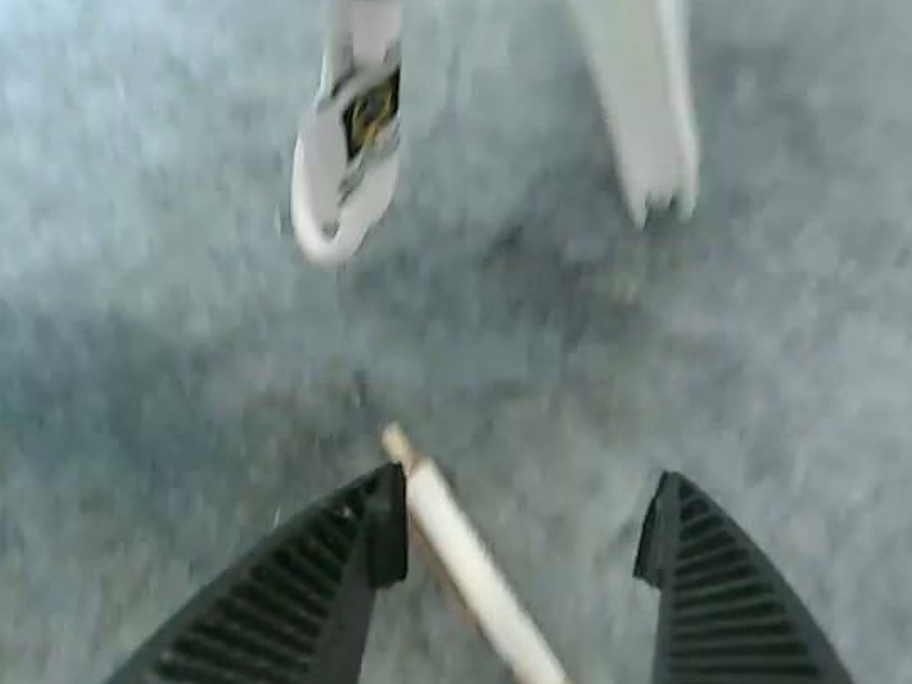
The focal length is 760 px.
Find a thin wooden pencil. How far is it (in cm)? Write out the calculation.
Position in the image: (482, 590)
Edges: (466, 614), (509, 587)
Size in the image = sqrt((509 - 466)^2 + (614 - 587)^2) = 51 px
Real size ≈ 1.3 cm
Distance = focal length * real size / size in the image = 760 * 1.3 / 51 = 19.4 cm
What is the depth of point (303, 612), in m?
0.097
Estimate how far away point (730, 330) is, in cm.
23.3
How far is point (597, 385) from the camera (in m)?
0.220
